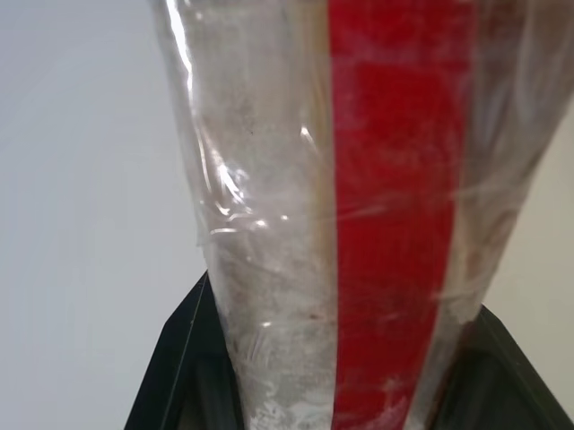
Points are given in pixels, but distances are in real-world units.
**What is the distance between point (461, 415) and point (437, 382), measured point to point?**
0.7 centimeters

**What is the depth value of point (461, 415)?
1) 6.6 centimeters
2) 3.9 centimeters
3) 2.3 centimeters
4) 11.2 centimeters**
1)

**Point (508, 359) — depth?
1) 1.1 centimeters
2) 6.5 centimeters
3) 3.5 centimeters
4) 1.9 centimeters**
2)

**How long would a straight line from point (369, 407) to point (508, 359) be?
1) 2.8 centimeters
2) 6.0 centimeters
3) 12.9 centimeters**
1)

**Measure the straight-line distance from point (437, 399) to point (499, 348).
1) 2.7 centimeters
2) 1.5 centimeters**
2)

**What's the depth of point (437, 382) in this frame?
1) 6.7 centimeters
2) 3.1 centimeters
3) 14.3 centimeters**
1)

**What distance is point (369, 407) from the camera at?
1) 3.2 centimeters
2) 6.7 centimeters
3) 13.9 centimeters**
2)

